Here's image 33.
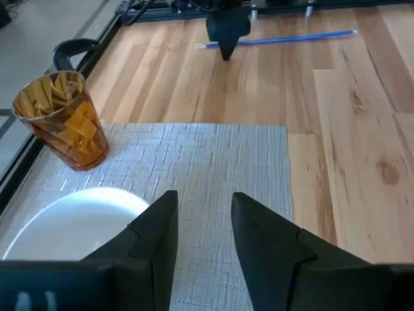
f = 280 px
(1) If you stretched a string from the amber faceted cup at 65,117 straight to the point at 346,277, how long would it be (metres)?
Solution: 0.325 metres
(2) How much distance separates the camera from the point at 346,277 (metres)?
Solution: 0.047 metres
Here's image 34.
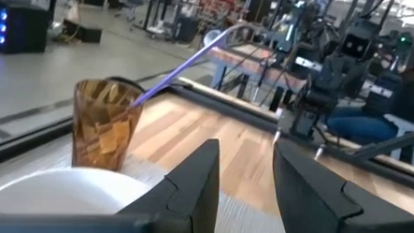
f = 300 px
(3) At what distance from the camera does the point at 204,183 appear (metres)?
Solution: 0.072 metres
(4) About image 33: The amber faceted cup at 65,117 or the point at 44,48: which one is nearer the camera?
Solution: the amber faceted cup at 65,117
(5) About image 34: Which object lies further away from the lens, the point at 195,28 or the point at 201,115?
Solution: the point at 195,28
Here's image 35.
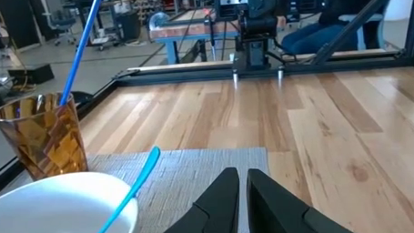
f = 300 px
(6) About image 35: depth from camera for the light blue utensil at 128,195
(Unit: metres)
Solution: 0.250 metres
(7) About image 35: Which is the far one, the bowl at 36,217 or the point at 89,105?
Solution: the point at 89,105
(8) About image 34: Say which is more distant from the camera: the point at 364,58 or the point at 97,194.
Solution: the point at 364,58
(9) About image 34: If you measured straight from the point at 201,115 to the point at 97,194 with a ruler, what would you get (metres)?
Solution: 0.470 metres
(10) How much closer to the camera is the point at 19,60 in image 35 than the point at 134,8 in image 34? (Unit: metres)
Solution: 0.805 metres
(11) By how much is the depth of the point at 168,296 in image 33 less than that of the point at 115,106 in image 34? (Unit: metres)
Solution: 0.289 metres
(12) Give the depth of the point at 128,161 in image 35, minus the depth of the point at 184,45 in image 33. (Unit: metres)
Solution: -0.132 metres
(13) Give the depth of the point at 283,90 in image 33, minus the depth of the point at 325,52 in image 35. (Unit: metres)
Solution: -0.265 metres
